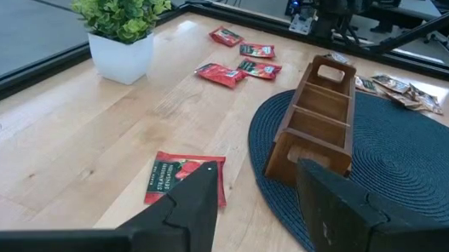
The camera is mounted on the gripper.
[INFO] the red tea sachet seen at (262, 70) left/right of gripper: right
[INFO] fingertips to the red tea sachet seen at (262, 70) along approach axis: 42.0 cm
